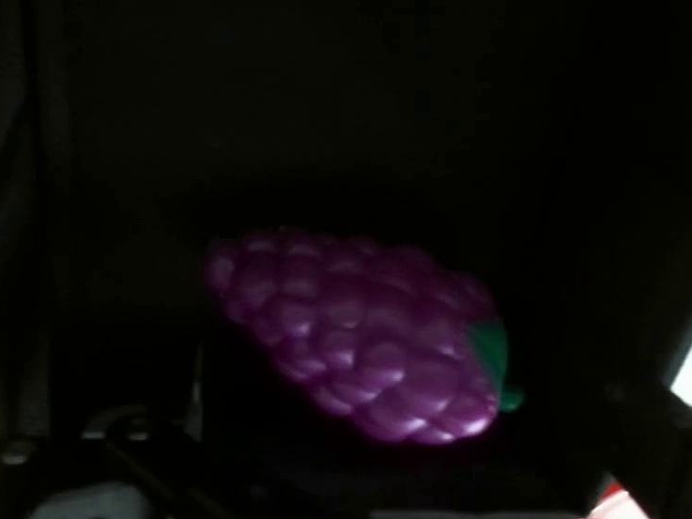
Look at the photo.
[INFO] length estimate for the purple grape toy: 2.5 in
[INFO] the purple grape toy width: 1.7 in
